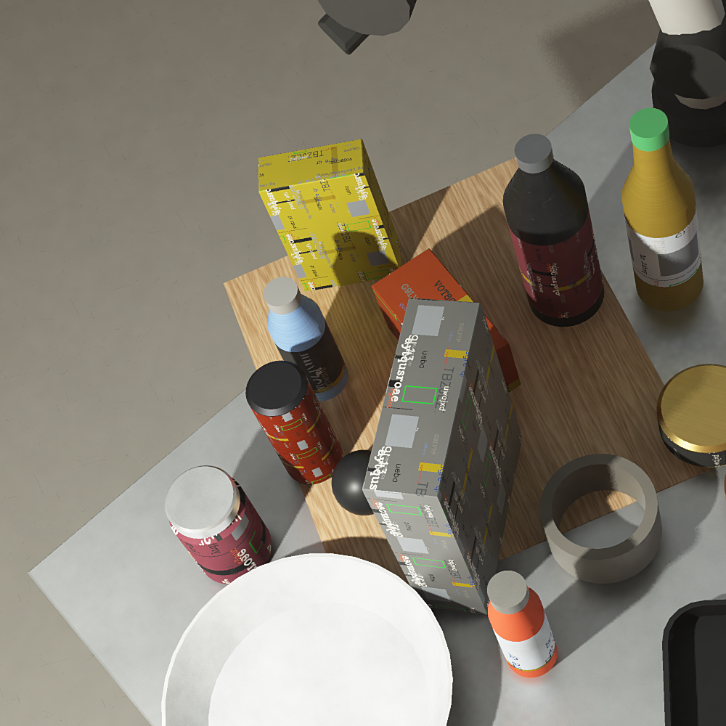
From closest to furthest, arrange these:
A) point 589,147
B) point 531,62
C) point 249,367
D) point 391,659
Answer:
1. point 391,659
2. point 589,147
3. point 249,367
4. point 531,62

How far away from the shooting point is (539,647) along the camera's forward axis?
51.89 inches

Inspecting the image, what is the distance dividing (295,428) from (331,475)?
0.320ft

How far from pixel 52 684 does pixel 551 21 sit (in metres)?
1.32

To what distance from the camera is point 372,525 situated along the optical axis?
57.60 inches

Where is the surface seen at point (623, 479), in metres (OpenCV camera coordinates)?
(0.216, 0.096, 1.400)

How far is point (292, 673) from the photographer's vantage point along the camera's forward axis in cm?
140.5

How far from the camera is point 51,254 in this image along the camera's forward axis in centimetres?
277.4

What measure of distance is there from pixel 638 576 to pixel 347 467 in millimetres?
259

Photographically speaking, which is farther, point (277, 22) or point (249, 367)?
point (277, 22)

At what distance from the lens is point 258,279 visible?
1626mm

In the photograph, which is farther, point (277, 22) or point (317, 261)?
point (277, 22)

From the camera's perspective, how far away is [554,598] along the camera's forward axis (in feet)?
4.57

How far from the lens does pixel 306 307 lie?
144.5cm

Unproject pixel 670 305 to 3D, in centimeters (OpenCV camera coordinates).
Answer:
(27.3, -5.1, 149.9)

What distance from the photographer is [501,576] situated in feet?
4.17

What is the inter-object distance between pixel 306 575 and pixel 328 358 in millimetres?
198

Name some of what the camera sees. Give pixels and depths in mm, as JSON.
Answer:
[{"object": "box", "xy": [329, 214], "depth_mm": 1504}]
